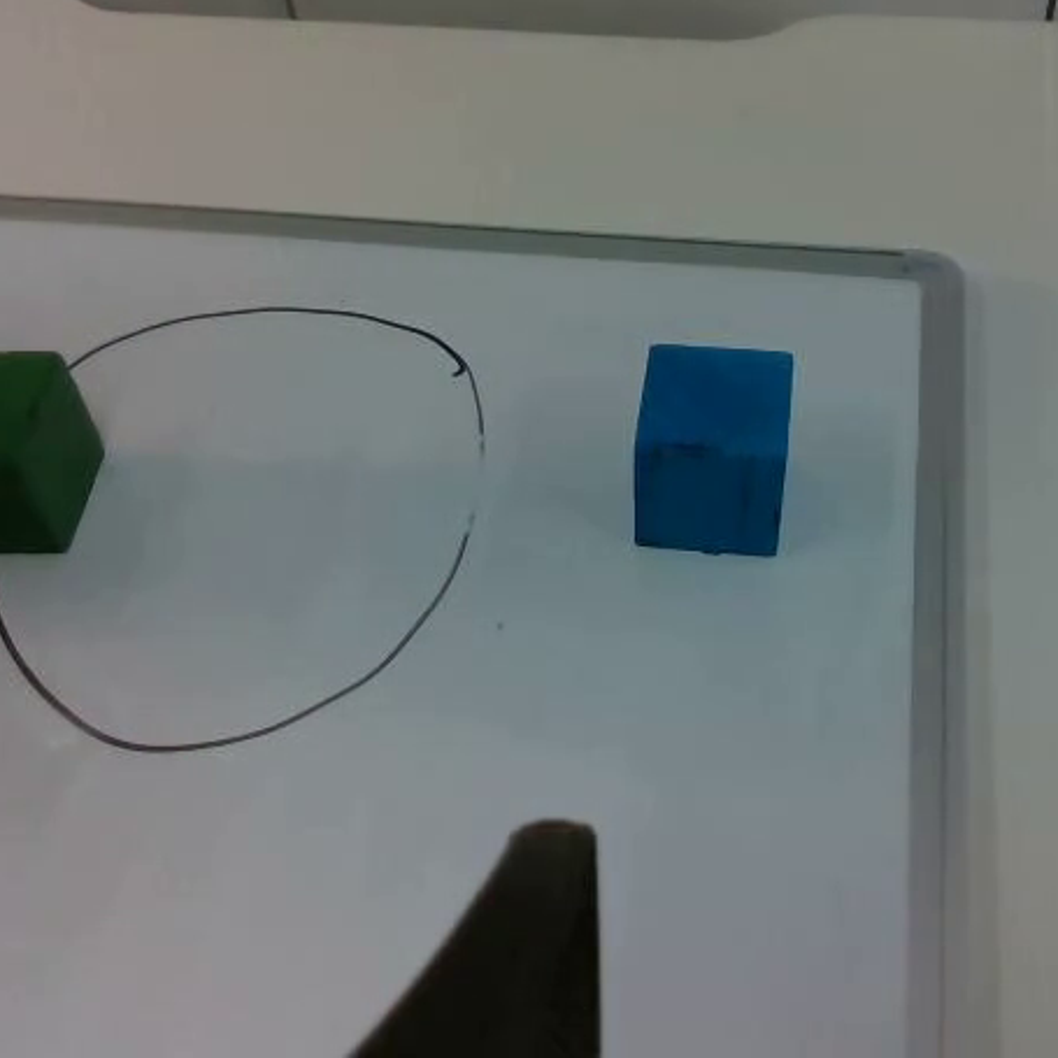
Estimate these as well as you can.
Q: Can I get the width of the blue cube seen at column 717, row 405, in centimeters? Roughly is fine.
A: Approximately 5 centimetres.
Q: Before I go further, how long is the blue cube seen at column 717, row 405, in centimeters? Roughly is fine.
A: around 7 centimetres
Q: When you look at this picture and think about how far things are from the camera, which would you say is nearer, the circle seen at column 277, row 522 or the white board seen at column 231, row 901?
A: It looks like the white board is nearer.
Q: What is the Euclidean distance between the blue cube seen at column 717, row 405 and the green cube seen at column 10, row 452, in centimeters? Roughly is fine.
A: It's about 22 centimetres.
